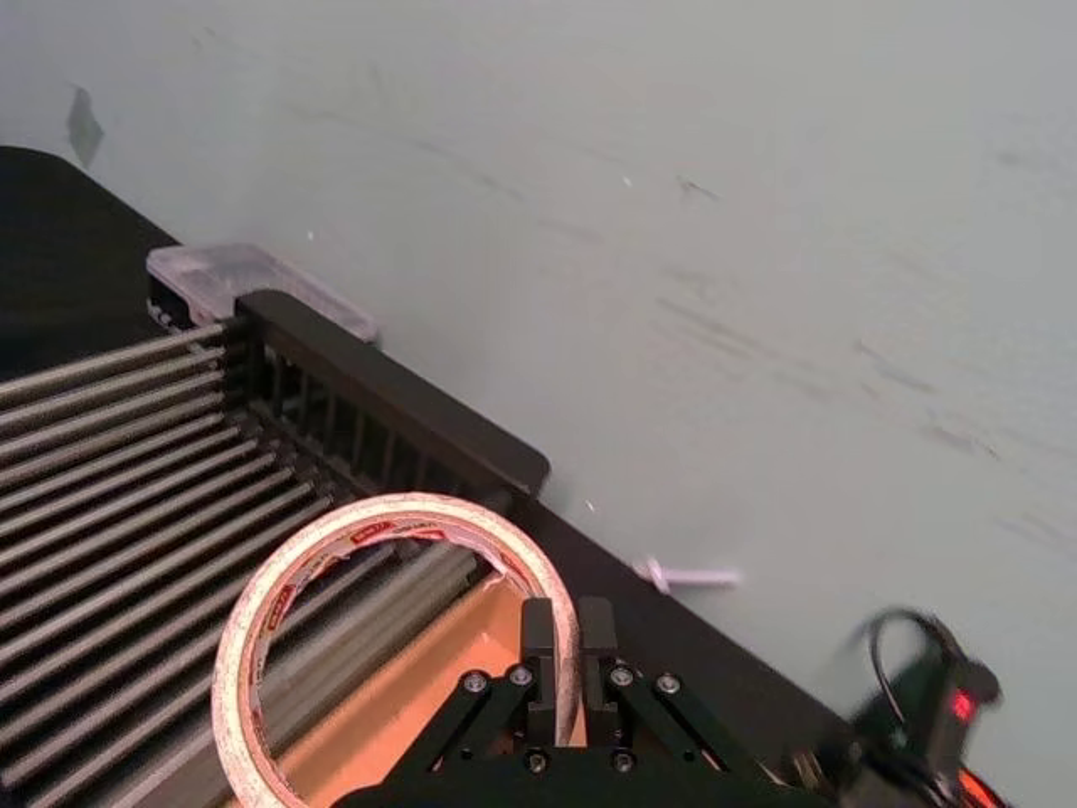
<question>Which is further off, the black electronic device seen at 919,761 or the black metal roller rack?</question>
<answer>The black metal roller rack</answer>
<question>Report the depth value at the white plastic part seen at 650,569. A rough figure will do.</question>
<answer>41 centimeters</answer>
